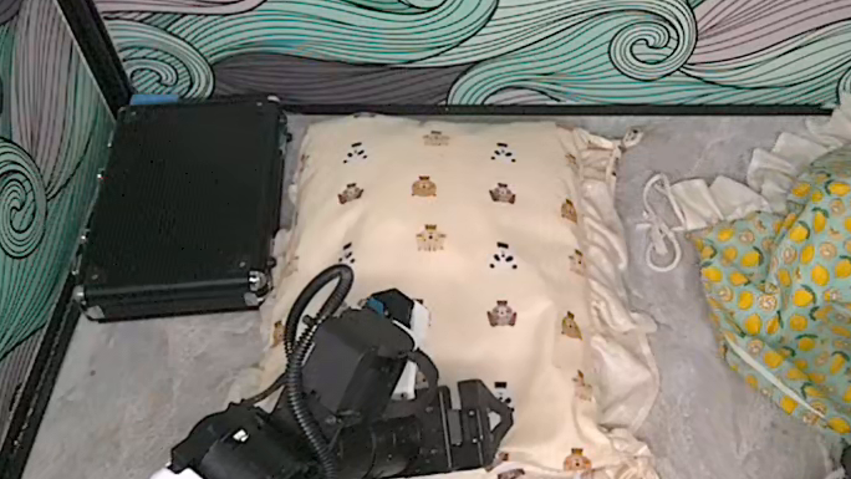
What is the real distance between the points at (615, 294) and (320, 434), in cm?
48.4
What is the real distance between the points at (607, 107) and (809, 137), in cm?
27.4
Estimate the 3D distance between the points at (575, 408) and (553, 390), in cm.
2.8
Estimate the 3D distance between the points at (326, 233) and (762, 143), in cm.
58.7
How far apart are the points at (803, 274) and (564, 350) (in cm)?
29.3
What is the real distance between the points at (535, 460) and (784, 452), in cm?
26.3
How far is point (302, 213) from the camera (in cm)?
100.4
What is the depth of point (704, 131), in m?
1.223
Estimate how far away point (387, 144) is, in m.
1.037
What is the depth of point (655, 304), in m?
1.041
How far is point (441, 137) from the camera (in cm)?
104.5
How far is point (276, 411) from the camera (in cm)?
60.9
